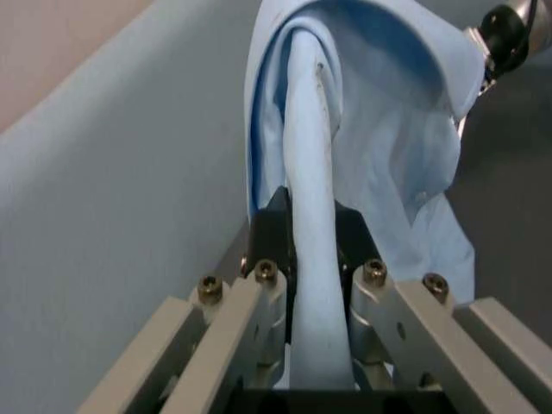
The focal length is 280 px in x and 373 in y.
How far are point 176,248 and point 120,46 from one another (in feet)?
0.955

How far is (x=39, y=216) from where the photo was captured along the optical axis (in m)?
0.389

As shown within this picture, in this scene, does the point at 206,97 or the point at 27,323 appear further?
the point at 206,97

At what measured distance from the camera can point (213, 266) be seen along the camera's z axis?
25.82 inches

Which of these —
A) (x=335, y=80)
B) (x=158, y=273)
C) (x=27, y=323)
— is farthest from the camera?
(x=158, y=273)

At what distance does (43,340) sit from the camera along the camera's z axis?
1.378ft

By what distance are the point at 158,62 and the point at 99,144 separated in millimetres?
143

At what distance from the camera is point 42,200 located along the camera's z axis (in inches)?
15.32

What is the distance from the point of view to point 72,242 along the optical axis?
42.5cm

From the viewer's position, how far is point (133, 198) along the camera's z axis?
0.484 m

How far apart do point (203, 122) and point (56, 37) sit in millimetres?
255

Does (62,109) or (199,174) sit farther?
(199,174)

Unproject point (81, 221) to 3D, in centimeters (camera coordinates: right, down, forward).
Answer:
(-29.7, 1.5, 42.9)

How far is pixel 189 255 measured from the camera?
59.9cm

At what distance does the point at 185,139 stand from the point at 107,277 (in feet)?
0.755

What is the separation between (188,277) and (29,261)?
0.276 m

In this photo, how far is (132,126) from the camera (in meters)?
0.461

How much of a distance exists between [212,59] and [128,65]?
157 millimetres

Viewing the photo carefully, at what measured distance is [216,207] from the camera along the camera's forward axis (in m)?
0.632

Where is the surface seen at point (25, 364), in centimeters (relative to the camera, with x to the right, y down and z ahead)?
(-36.6, 17.2, 40.9)

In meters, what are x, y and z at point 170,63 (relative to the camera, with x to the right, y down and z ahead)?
(-0.182, -0.192, 0.491)

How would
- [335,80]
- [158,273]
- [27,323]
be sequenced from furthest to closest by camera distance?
[158,273], [27,323], [335,80]

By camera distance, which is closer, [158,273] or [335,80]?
[335,80]
